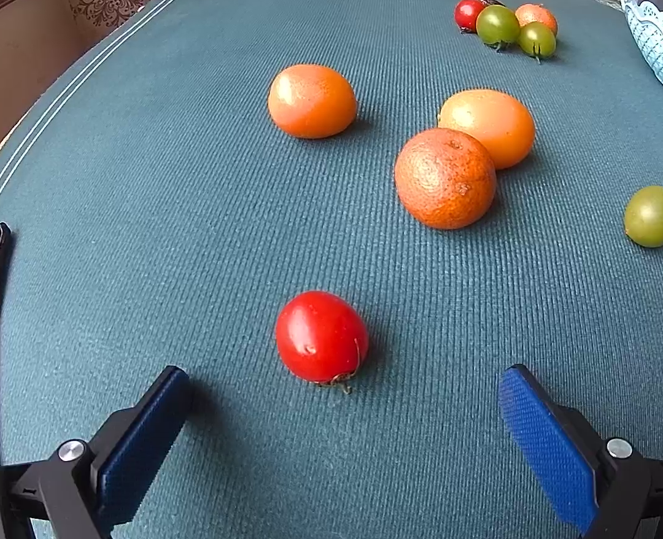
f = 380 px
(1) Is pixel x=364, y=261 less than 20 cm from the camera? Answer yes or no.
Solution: yes
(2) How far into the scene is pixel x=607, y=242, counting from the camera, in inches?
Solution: ~5.4 in
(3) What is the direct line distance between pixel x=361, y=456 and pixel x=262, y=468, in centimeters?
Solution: ~3.0 cm
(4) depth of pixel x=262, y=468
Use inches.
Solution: ~4.0 in
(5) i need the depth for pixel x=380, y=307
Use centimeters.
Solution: ~12.9 cm
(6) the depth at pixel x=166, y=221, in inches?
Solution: ~6.1 in
